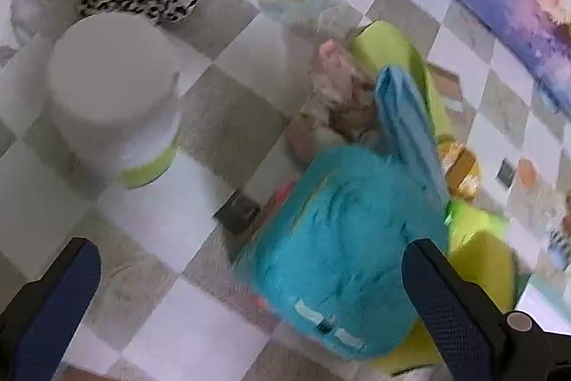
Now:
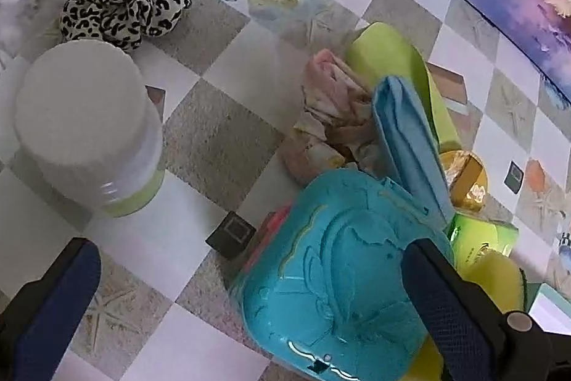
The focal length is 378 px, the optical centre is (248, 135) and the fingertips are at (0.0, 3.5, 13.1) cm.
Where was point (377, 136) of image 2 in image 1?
[377, 122]
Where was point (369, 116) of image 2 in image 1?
[371, 103]
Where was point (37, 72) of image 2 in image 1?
[72, 40]
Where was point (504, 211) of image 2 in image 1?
[495, 204]
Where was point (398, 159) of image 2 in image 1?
[397, 144]
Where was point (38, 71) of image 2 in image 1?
[72, 39]
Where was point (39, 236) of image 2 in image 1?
[50, 206]
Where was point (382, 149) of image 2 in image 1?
[382, 134]
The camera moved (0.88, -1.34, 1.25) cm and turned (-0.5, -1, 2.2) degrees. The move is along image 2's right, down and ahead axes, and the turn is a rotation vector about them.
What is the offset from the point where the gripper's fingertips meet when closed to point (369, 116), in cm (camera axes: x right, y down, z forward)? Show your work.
Same point in image 1: (371, 103)
Lens distortion: small
Corrected for the turn = (371, 103) rotated by (0.5, 1, -2.2) degrees = (377, 95)
Parallax in y = 95 - 116 = -21 px
Pixels from centre = 95 - 135 = -40 px
Depth = (focal length * move down - pixels from centre * move ahead) / parallax = (378 * (-1.34) - (-40) * 1.25) / (-21) = (-506.52 - (-50)) / (-21) = -456.52 / (-21) = 21.7 cm
Right of the camera: about 7.2 cm
Down from the camera: about -1.2 cm
Offset = (right, down, depth) - fingertips = (7.2, -1.2, 21.7) - (0.0, 3.5, 13.1) = (7.2, -4.7, 8.6) cm
Between the fingers? no
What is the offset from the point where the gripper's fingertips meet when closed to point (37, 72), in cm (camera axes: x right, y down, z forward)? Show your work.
Same point in image 1: (72, 40)
Lens distortion: too large to triangulate
Estimated depth: about 12.0 cm
Right of the camera: about -7.6 cm
Down from the camera: about -2.3 cm
Offset = (right, down, depth) - fingertips = (-7.6, -2.3, 12.0) - (0.0, 3.5, 13.1) = (-7.6, -5.8, -1.1) cm
Between the fingers? no
